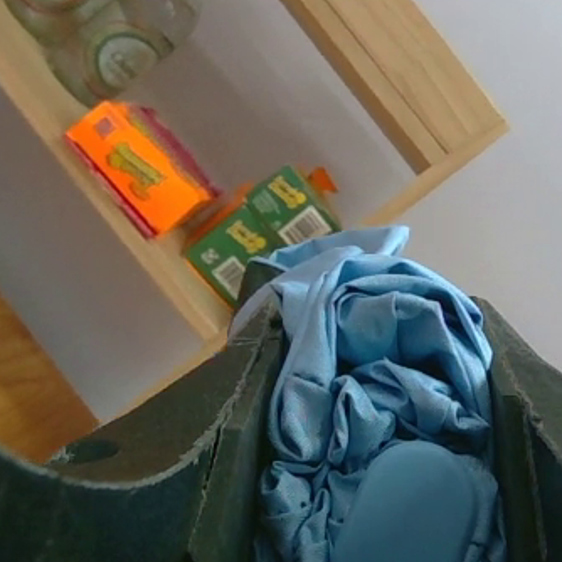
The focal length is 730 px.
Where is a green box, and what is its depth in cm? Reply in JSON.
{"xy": [288, 204], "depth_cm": 58.4}
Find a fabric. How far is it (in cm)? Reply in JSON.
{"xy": [382, 384], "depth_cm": 10.9}
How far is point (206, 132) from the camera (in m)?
0.797
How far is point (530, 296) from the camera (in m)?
0.794
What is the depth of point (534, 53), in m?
0.787
